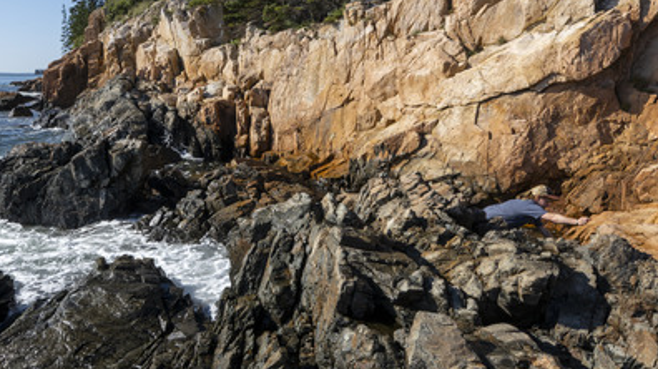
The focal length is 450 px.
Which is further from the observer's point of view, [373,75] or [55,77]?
[55,77]

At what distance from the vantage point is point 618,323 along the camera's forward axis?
25.4 feet

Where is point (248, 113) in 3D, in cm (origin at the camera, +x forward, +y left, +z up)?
(2385, 446, 396)

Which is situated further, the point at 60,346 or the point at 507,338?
the point at 60,346

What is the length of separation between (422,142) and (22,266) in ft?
44.5

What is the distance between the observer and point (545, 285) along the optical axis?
7887 mm

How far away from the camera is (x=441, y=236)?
395 inches

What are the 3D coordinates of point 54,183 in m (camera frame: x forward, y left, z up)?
(16.53, 10.46, 0.13)

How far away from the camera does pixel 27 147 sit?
18370 mm

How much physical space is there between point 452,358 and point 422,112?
39.4ft

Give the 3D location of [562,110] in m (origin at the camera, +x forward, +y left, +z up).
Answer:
(14.79, -7.32, 2.49)

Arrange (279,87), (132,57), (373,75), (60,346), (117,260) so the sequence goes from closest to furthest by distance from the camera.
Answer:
1. (60,346)
2. (117,260)
3. (373,75)
4. (279,87)
5. (132,57)

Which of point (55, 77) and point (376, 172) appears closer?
point (376, 172)

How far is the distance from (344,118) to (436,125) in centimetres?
484

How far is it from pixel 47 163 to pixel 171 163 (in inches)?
215

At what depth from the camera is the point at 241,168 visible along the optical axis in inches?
786

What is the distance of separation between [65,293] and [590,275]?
11150mm

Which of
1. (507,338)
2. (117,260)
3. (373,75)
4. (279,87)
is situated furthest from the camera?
(279,87)

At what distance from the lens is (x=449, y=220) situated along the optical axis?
10565 millimetres

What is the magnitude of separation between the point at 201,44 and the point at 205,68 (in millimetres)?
2197

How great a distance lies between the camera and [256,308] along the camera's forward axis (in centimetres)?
864

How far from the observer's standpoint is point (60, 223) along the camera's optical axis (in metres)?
16.3

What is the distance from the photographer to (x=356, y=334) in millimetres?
7316
